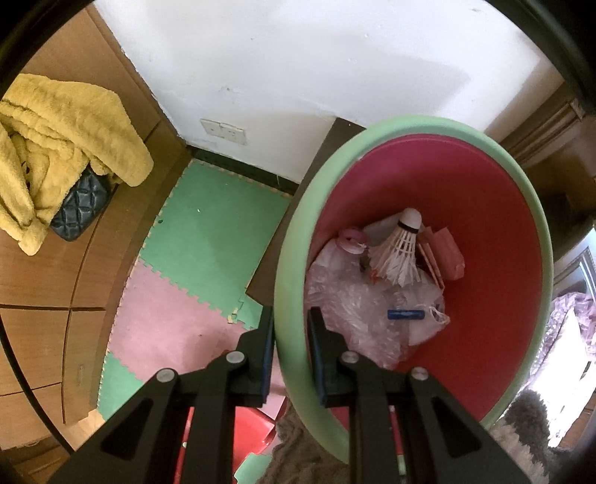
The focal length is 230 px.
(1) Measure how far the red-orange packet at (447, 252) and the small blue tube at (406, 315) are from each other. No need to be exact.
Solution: Around 9 centimetres.
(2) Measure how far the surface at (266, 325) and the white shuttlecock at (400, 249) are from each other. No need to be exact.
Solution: Around 20 centimetres.
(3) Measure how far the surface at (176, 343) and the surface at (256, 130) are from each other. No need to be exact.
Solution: Around 86 centimetres.
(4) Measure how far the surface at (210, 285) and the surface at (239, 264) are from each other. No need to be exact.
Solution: Around 15 centimetres.
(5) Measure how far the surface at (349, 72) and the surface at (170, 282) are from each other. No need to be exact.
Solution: Around 94 centimetres.
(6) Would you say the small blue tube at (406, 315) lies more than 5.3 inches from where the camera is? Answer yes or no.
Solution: yes
